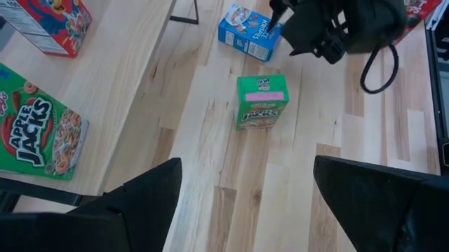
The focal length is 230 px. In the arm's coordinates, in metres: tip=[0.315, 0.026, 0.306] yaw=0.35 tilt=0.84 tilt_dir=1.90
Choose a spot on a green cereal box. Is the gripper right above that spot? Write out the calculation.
Green cereal box: at (262, 92)
Where the gripper would land: (230, 225)
Error right in the picture ≈ 0.044 m
Error up in the picture ≈ 0.163 m
Picture right, in the arm's axes = (cos(yaw), sin(yaw)) = (cos(0.35), sin(0.35)) = (0.939, 0.343)
Picture up, in the arm's axes = (-sin(yaw), cos(yaw)) = (-0.343, 0.939)
Move = error right × picture right + error up × picture up = 0.044 × (0.939, 0.343) + 0.163 × (-0.343, 0.939) = (-0.015, 0.168) m
New position = tip + move = (0.315, 0.026) + (-0.015, 0.168) = (0.300, 0.194) m
Distance to move = √((-0.015)² + 0.168²) = 0.169 m
Lined up (within 0.02 m)? 0.169 ≥ 0.02, so no
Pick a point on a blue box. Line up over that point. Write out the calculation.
Blue box: at (243, 24)
Where the gripper would land: (230, 225)
Error right in the picture ≈ 0.029 m
Error up in the picture ≈ 0.363 m
Picture right, in the arm's axes = (cos(yaw), sin(yaw)) = (cos(0.35), sin(0.35)) = (0.939, 0.343)
Picture up, in the arm's axes = (-sin(yaw), cos(yaw)) = (-0.343, 0.939)
Move = error right × picture right + error up × picture up = 0.029 × (0.939, 0.343) + 0.363 × (-0.343, 0.939) = (-0.097, 0.351) m
New position = tip + move = (0.315, 0.026) + (-0.097, 0.351) = (0.218, 0.377) m
Distance to move = √((-0.097)² + 0.351²) = 0.364 m
Lined up to begin with (within 0.02 m)? 0.364 ≥ 0.02, so no
